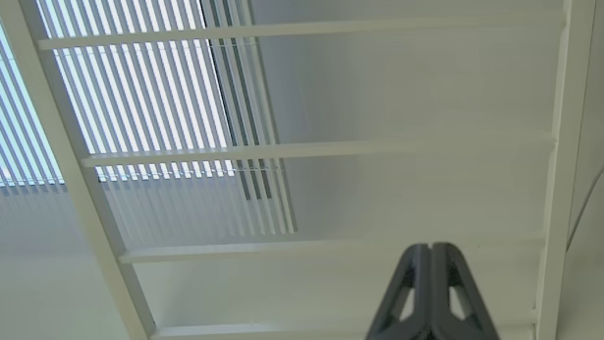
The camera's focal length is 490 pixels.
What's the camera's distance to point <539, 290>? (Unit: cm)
Roughly 85.7 centimeters.
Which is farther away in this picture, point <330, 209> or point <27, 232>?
Point <27, 232>.
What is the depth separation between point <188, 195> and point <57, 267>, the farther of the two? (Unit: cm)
Roughly 18.6 centimeters.
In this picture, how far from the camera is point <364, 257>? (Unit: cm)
Roughly 109.1 centimeters.
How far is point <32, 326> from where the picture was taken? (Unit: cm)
Roughly 125.8 centimeters.
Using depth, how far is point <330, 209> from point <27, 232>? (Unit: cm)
Roughly 76.0 centimeters.
